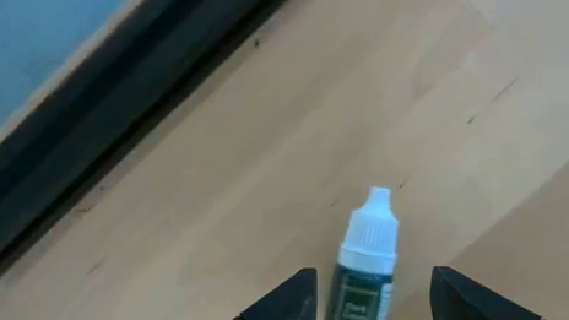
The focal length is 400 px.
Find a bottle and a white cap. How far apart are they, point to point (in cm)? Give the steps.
Bottle: at (361, 297), depth ~ 11.5 cm
White cap: at (368, 248), depth ~ 11.7 cm
Difference across the image ~ 1.4 cm
Depth difference = 11.7 - 11.5 = 0.2 cm
Total distance = sqrt(difference across the image**2 + depth difference**2) = sqrt(1.4**2 + 0.2**2) = 1.4 cm
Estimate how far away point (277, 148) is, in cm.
13.0
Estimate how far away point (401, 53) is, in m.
0.127
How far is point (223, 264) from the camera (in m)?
0.133
